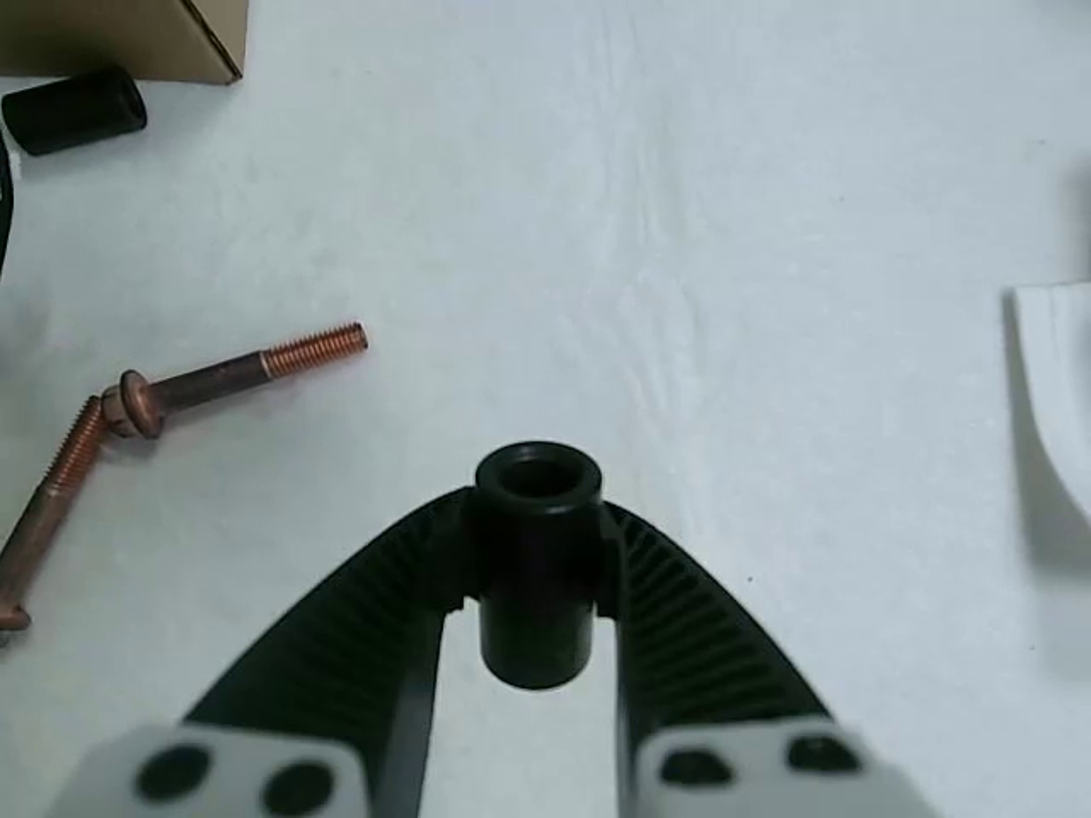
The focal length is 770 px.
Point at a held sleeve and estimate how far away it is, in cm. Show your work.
Location: (541, 571)
Edge pixels: (544, 441), (550, 687)
Span in pixels = √((550 - 544)² + (687 - 441)²) = 246 px
Actual span ≈ 4.3 cm
Distance = focal length × actual span / span in pixels = 770 × 4.3 / 246 = 13.5 cm
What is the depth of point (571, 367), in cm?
23.3
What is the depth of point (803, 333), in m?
0.23
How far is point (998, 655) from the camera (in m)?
0.23
